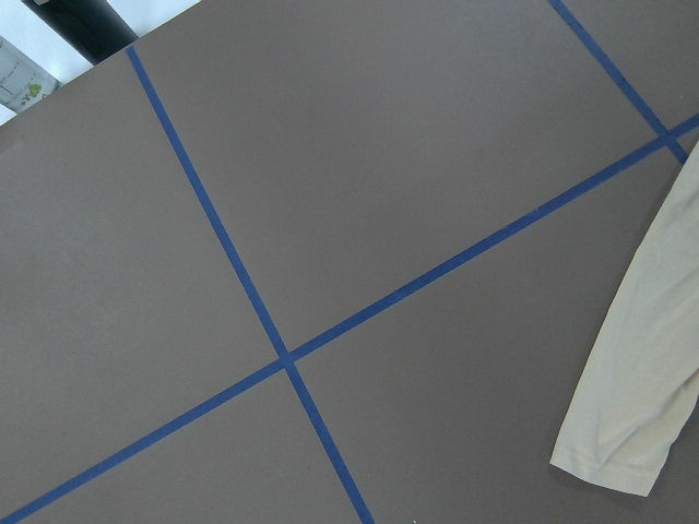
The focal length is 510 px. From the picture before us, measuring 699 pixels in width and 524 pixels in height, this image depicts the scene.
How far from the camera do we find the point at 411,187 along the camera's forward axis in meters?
0.48

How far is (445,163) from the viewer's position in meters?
0.48

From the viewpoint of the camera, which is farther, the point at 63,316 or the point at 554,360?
the point at 63,316

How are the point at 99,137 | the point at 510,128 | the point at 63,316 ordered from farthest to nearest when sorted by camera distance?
the point at 99,137
the point at 63,316
the point at 510,128

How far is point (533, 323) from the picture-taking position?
0.44m

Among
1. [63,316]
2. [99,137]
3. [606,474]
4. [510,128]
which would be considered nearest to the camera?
[606,474]

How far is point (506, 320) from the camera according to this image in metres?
0.45

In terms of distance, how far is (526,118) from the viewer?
0.48m

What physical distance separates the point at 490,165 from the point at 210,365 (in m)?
0.32

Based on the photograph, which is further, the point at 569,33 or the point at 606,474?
the point at 569,33

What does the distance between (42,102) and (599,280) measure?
61.2 cm

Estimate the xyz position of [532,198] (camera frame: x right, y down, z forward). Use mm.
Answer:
(167, -61, 465)

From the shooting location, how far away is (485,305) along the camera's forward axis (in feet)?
1.48

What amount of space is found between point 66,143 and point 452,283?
1.449 feet

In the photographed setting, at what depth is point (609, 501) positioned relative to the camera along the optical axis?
406 millimetres

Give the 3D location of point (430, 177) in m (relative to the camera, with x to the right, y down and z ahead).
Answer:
(0.077, -0.084, 0.484)

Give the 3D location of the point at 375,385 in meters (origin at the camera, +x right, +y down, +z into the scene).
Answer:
(0.022, 0.108, 0.453)

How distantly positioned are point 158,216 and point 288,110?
0.563 feet

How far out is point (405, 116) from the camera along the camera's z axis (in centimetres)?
50.0

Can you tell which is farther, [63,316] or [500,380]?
[63,316]

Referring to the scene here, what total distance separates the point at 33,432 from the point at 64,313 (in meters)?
0.12

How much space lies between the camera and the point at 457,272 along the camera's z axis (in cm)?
46.2

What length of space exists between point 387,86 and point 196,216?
0.23 m
